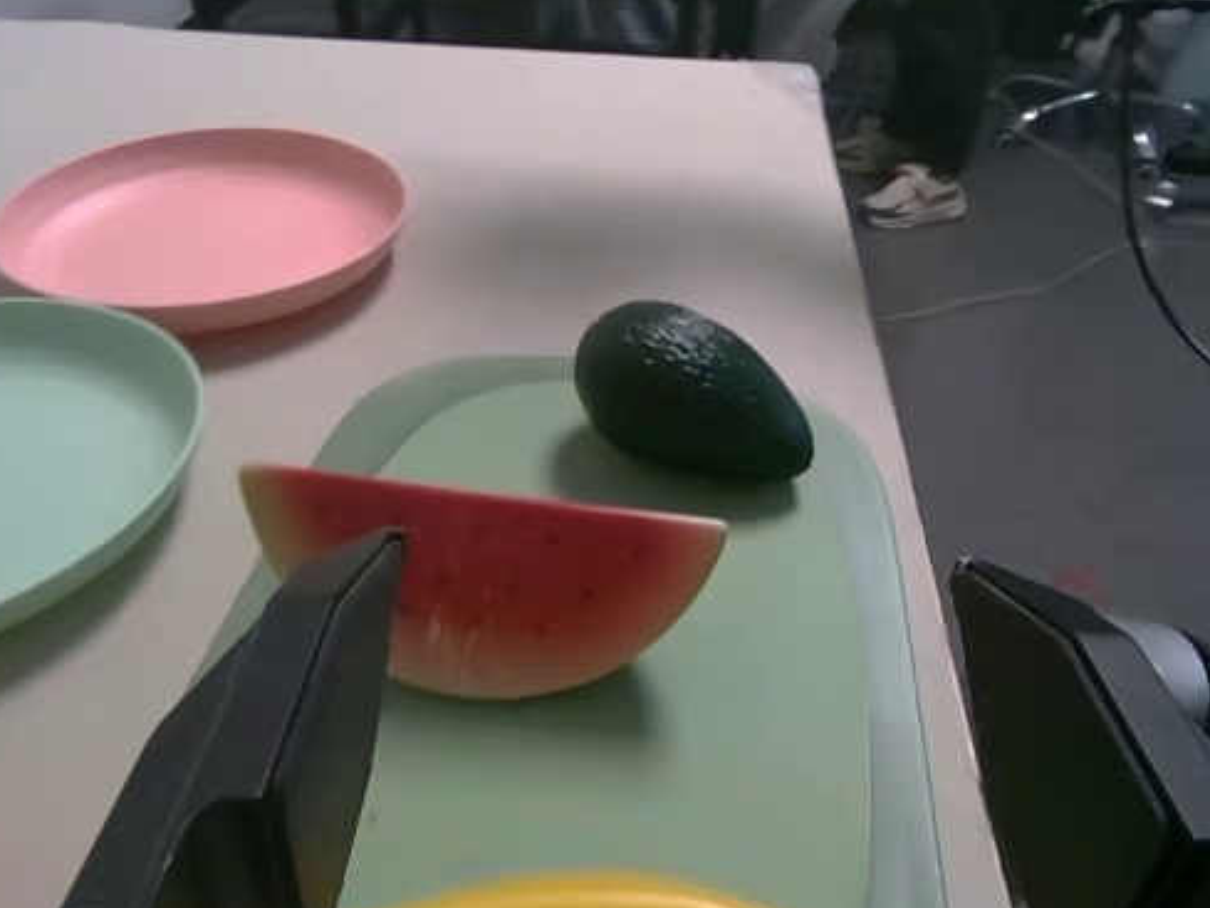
the avocado breadth (millimeters): 55
the avocado measured length (millimeters): 89
distant one of the avocado, the watermelon wedge: avocado
